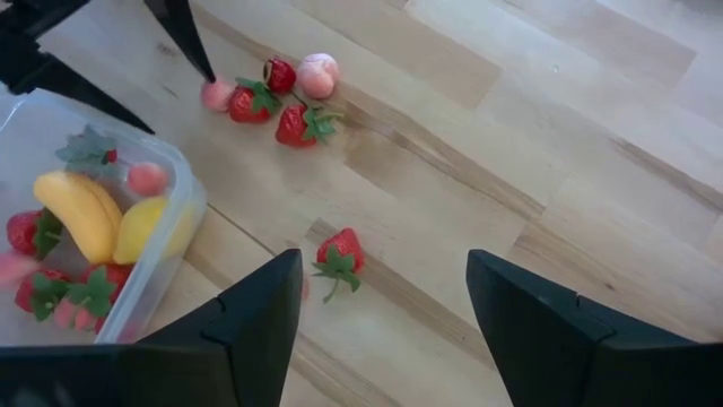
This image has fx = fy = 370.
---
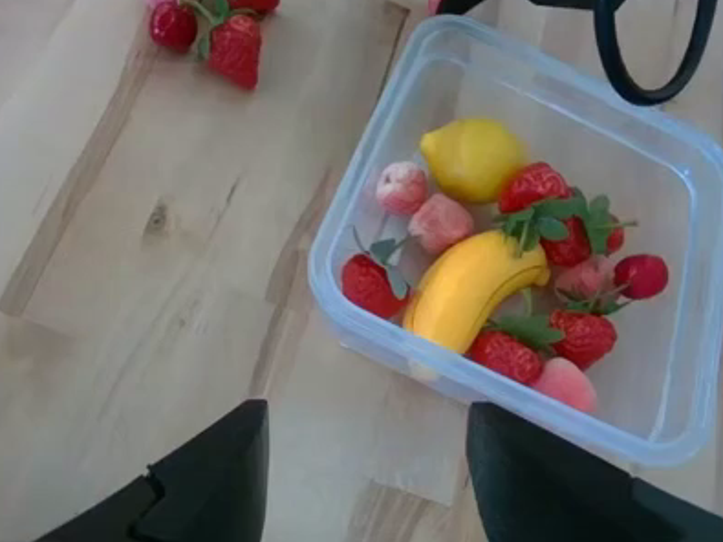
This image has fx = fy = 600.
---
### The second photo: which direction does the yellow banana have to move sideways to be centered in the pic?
left

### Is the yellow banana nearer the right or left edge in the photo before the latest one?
left

